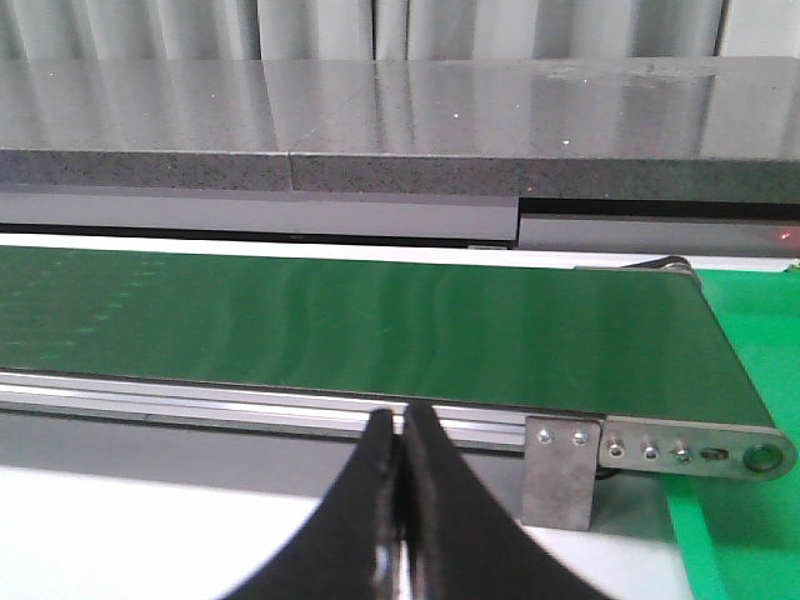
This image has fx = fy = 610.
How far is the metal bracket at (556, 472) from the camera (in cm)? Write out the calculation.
Real size ≈ 3.3 cm
Edge pixels: (524, 471), (594, 475)
Size in pixels = √((594 − 524)² + (475 − 471)²) = 70 px
Depth = focal length × real size / size in pixels = 610 × 3.3 / 70 = 28.8 cm
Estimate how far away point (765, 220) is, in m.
0.580
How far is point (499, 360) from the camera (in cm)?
32.8
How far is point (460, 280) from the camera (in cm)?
40.9
